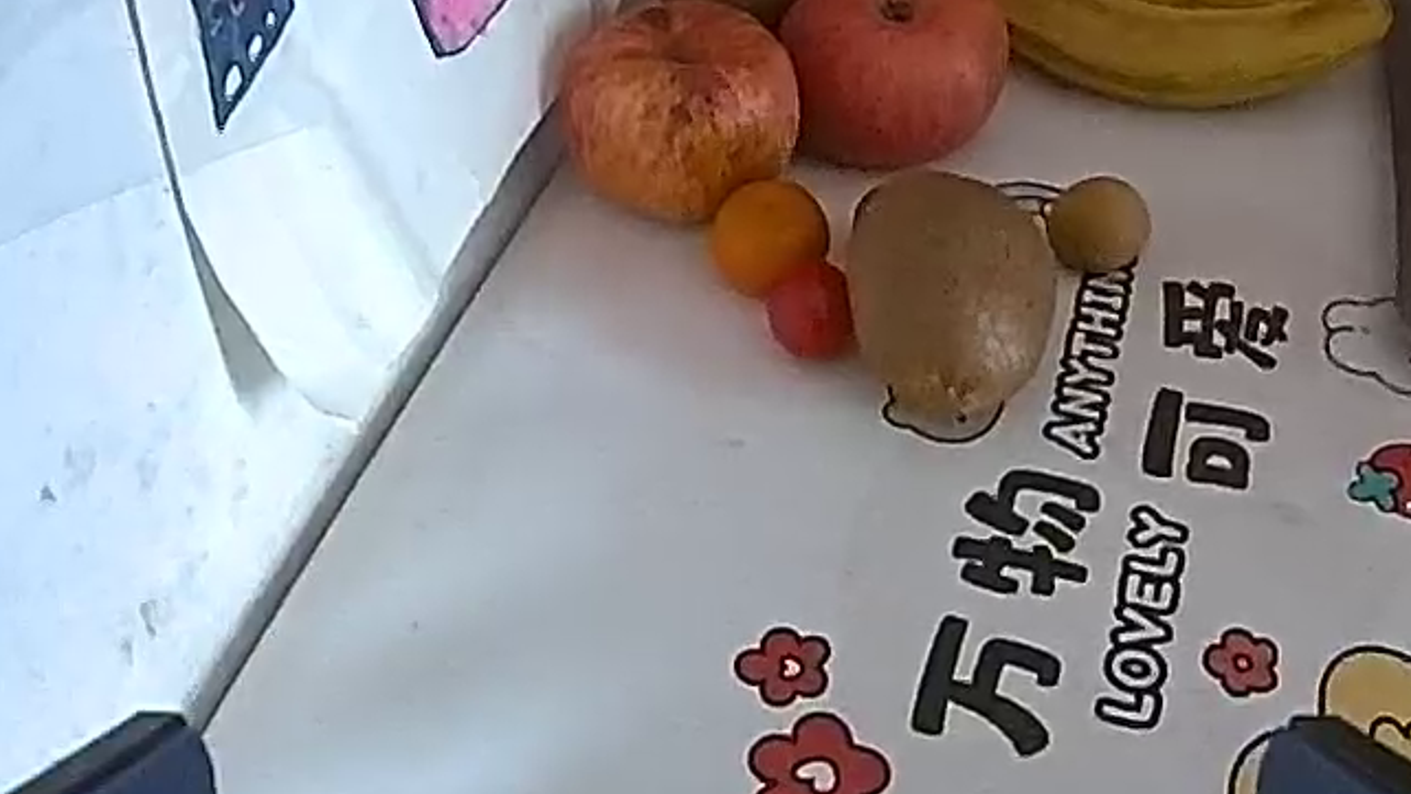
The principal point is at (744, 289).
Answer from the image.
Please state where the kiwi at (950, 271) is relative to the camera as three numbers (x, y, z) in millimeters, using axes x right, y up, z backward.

(54, 15, -413)

